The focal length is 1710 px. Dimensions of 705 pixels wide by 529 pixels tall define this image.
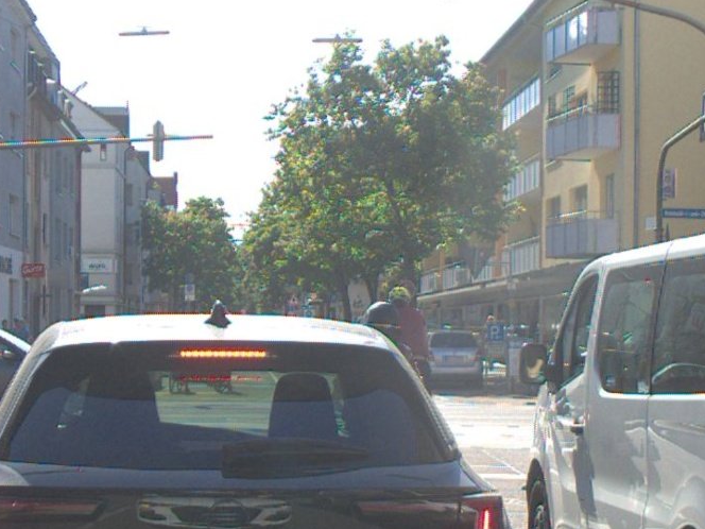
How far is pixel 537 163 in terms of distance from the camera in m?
60.9

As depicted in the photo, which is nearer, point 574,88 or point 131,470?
point 131,470

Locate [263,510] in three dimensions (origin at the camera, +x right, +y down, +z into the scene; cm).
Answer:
(-23, 62, 448)

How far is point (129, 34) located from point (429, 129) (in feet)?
37.4

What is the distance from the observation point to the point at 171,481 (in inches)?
175

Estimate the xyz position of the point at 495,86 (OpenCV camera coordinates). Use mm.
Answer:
(5888, -7005, 71755)

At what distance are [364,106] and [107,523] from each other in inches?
2021

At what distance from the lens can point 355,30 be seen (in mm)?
57234

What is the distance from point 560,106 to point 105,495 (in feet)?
176

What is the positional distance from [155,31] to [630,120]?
520 inches

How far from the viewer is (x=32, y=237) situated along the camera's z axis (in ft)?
217

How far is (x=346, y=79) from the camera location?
5628cm

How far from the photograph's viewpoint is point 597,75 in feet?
168

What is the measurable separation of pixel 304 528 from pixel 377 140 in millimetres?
49924

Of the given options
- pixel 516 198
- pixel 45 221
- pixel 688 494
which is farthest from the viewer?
pixel 45 221

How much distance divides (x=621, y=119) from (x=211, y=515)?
44.4 metres

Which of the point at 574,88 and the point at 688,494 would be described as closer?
the point at 688,494

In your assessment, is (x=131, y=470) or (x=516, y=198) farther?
(x=516, y=198)

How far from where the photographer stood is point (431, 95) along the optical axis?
53.9 meters

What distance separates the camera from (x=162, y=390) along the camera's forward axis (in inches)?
186

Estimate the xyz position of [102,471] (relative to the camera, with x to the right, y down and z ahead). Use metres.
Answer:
(-0.67, 0.53, 4.55)

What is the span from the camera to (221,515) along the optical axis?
4466mm

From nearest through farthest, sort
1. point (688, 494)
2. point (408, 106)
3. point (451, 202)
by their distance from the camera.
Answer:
point (688, 494)
point (451, 202)
point (408, 106)
